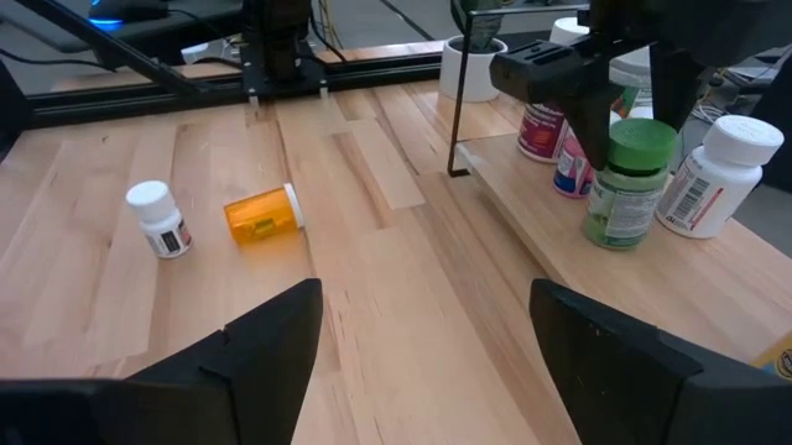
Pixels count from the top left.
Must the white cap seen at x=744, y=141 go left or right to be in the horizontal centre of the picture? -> left
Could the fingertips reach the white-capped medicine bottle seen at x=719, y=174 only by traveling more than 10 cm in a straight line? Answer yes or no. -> yes
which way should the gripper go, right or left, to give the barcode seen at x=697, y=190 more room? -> left
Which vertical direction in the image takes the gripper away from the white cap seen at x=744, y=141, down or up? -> down
